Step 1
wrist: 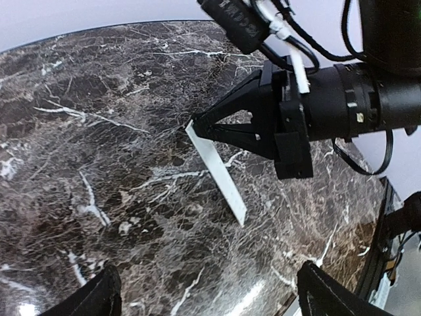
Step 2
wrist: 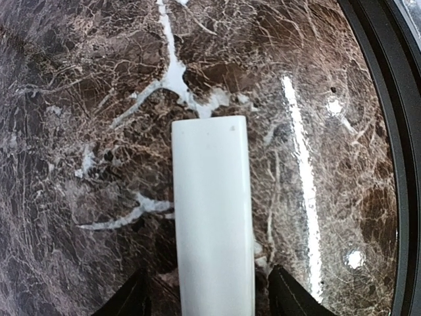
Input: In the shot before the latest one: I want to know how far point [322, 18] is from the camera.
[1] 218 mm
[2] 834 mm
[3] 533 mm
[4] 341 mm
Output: 3
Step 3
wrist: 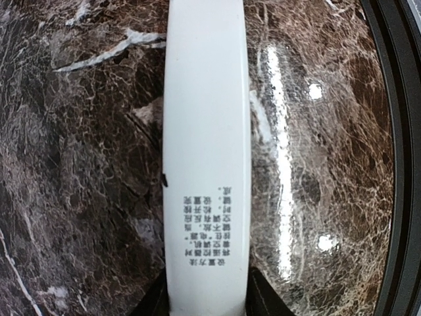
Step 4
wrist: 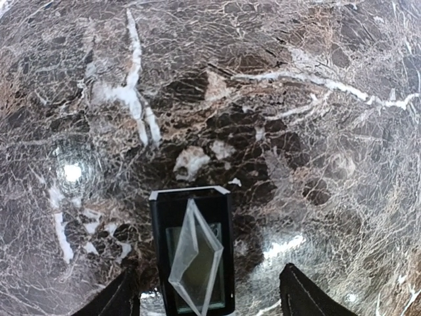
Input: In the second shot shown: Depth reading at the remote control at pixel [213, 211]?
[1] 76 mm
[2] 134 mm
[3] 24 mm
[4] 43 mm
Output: 1
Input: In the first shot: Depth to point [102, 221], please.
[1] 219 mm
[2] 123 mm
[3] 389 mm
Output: 1
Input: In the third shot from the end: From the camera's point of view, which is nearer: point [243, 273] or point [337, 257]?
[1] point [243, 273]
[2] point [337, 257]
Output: 1
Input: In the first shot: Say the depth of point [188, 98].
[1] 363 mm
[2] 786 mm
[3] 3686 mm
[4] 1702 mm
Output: 1
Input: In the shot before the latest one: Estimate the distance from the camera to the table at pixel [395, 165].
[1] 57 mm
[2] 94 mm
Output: 2
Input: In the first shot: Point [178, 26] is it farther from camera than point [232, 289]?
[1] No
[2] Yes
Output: 2
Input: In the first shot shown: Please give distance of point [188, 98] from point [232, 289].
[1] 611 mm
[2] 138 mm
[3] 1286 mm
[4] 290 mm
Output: 4
